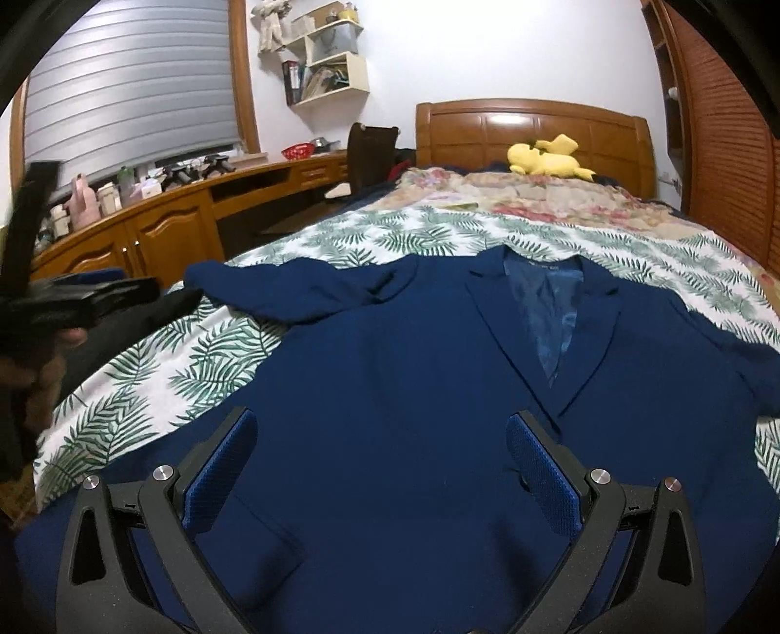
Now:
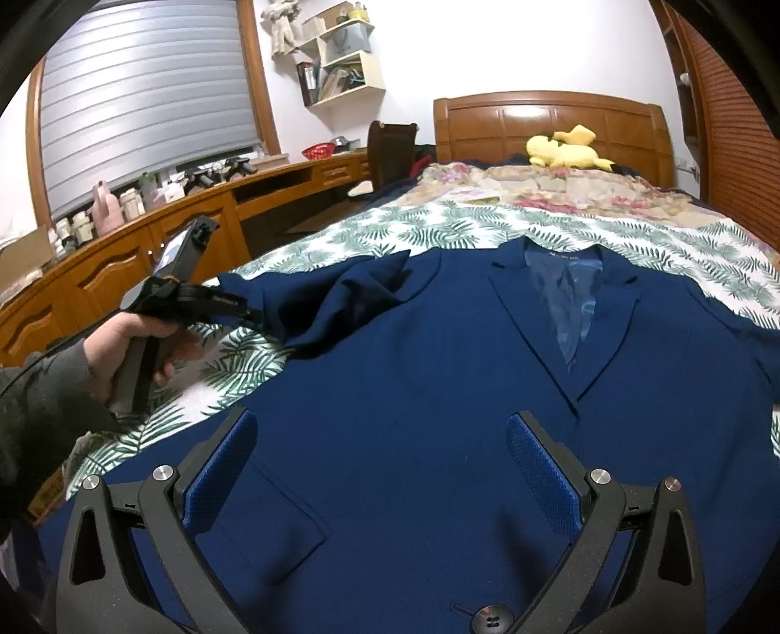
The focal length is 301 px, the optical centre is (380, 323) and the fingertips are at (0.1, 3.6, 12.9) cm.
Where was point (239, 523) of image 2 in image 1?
[213, 546]
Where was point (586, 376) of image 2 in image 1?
[567, 391]
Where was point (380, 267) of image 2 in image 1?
[355, 273]
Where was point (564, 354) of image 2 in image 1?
[544, 368]
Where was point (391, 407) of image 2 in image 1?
[368, 421]
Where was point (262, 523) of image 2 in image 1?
[236, 547]
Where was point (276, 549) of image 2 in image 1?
[251, 576]
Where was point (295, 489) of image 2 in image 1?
[269, 511]
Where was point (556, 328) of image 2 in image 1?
[536, 340]
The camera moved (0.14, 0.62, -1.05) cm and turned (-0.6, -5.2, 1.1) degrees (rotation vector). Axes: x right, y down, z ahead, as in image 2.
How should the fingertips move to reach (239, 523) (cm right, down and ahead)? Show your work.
Same point in image 1: (213, 546)
Lens distortion: too large to triangulate
Depth by eye ~ 12.7 cm
Right of the camera ~ -7.9 cm
Down from the camera ~ 11.1 cm
Offset = (right, down, depth) - fingertips = (-7.9, 11.1, 12.7) - (0.1, 3.6, 12.9) = (-8.0, 7.5, -0.2) cm
Would the fingertips close on that exact spot? no
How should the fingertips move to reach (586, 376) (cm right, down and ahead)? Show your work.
Same point in image 1: (567, 391)
Lens distortion: too large to triangulate
Depth by eye ~ 19.1 cm
Right of the camera ~ 16.0 cm
Down from the camera ~ 4.1 cm
Offset = (right, down, depth) - fingertips = (16.0, 4.1, 19.1) - (0.1, 3.6, 12.9) = (15.9, 0.5, 6.2) cm
Would the fingertips close on that exact spot? no
